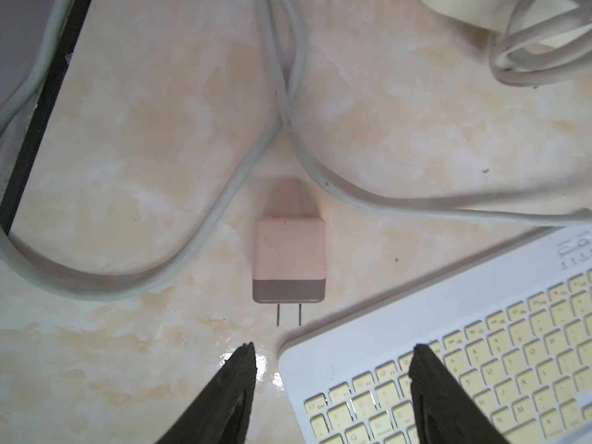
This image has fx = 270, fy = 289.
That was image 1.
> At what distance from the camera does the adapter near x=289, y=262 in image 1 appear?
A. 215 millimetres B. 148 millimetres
B
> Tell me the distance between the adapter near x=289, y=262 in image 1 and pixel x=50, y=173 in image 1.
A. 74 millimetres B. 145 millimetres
B
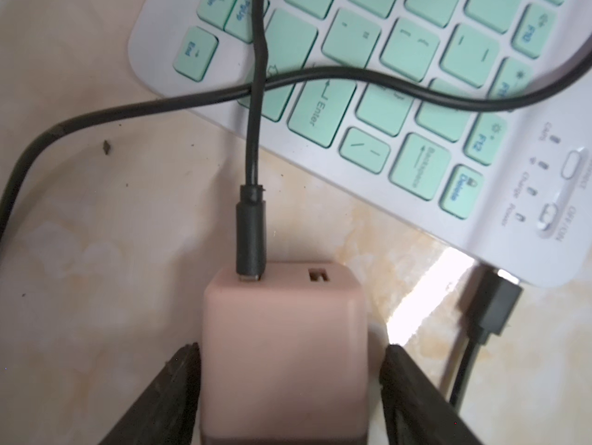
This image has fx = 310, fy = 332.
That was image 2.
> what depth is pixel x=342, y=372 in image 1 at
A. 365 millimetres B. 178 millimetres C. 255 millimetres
B
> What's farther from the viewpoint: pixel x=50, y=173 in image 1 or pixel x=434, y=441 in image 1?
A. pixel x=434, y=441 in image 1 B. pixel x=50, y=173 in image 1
B
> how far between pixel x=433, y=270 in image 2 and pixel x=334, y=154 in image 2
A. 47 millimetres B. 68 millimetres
A
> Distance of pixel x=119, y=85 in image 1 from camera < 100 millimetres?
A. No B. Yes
A
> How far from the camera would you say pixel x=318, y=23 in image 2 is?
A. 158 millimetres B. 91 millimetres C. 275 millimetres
B
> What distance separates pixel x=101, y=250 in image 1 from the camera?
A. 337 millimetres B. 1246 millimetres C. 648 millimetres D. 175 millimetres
D
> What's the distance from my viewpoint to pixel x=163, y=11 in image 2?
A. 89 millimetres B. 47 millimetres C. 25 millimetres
A
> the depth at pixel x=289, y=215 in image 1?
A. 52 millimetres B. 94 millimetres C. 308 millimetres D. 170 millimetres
D
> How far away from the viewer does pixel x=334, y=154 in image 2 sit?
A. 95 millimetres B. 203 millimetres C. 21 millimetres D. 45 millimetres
A
